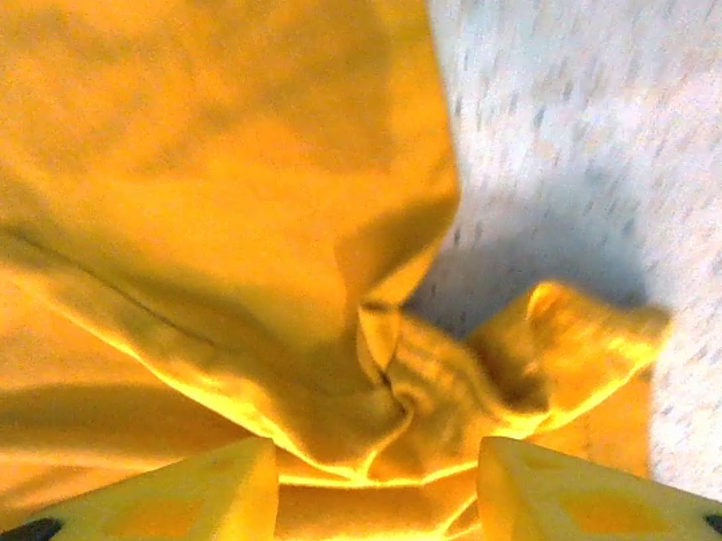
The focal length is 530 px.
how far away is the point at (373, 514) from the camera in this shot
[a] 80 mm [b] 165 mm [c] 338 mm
b
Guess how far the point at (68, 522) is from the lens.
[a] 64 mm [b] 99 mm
a
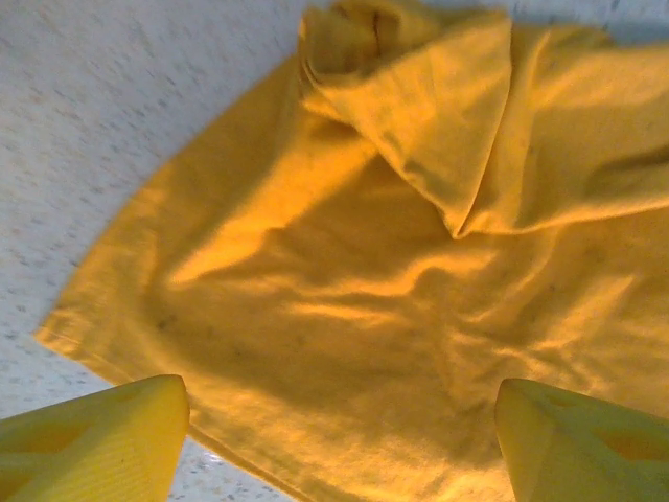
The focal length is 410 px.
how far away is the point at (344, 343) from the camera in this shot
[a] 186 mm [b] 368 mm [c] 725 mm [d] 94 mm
a
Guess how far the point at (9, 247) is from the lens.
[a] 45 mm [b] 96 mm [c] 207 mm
c
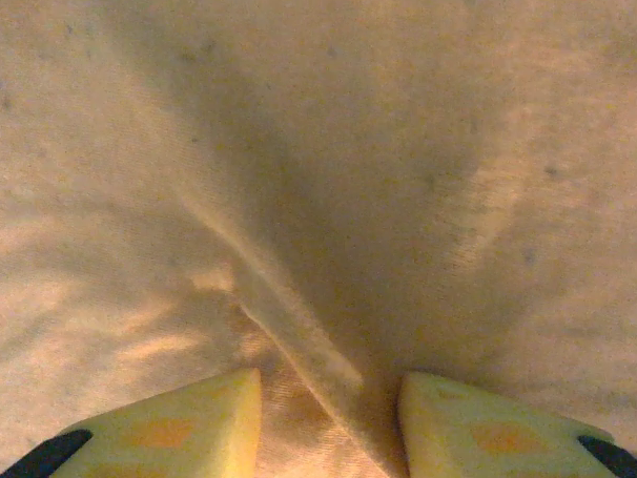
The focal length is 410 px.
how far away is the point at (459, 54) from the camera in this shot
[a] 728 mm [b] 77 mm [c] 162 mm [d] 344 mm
b
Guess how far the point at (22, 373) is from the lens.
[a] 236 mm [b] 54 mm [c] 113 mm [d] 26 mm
c
